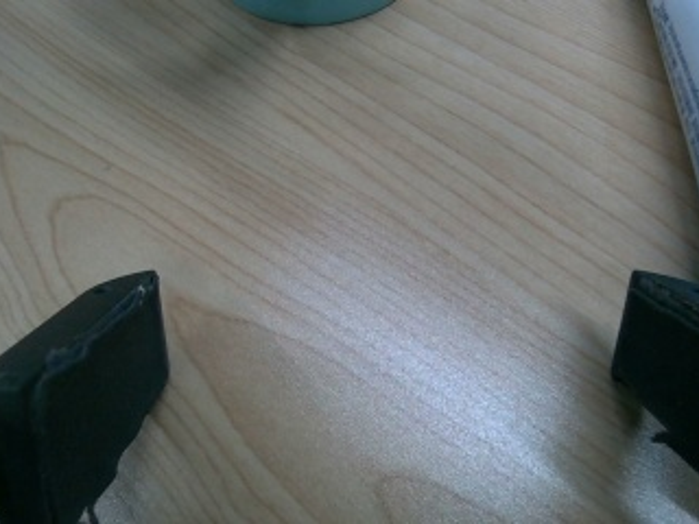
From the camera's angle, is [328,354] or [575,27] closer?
[328,354]

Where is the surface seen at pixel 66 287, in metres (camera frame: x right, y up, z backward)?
(-0.064, -0.006, -0.106)

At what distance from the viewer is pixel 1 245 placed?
11.1 centimetres

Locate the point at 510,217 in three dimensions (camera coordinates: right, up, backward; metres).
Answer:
(0.038, 0.011, -0.114)

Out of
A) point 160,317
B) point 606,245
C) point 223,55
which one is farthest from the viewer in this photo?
point 223,55

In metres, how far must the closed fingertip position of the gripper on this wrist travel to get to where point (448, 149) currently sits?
0.043

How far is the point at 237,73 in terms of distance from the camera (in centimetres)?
13.6

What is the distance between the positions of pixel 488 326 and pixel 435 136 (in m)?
0.053

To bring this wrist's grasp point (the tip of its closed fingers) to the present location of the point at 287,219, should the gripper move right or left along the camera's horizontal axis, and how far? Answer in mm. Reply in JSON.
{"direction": "left", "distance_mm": 23}

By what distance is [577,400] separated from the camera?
0.313 ft

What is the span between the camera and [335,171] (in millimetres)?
120

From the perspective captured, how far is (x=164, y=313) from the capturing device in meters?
0.103

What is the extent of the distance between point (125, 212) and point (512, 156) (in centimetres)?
9.8

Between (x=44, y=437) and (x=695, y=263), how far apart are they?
12.9 centimetres

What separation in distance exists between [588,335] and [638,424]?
1.9cm

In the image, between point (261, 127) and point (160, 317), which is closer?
point (160, 317)

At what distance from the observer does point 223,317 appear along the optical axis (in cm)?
10.3

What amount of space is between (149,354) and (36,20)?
0.132 meters

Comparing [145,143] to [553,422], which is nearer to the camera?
[553,422]

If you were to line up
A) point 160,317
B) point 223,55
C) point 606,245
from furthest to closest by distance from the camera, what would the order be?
point 223,55 → point 606,245 → point 160,317

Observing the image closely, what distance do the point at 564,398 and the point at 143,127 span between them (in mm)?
122

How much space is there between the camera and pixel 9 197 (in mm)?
117

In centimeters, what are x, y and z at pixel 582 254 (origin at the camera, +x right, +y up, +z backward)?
(5.4, 0.2, -11.0)

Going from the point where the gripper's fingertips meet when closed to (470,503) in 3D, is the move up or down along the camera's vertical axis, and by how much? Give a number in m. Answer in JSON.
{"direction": "down", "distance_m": 0.036}

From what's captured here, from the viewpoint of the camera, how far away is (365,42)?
14.2 centimetres

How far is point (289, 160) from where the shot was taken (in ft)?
0.399

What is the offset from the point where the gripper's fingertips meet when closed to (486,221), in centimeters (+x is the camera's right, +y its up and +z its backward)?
(2.4, 1.8, -0.1)
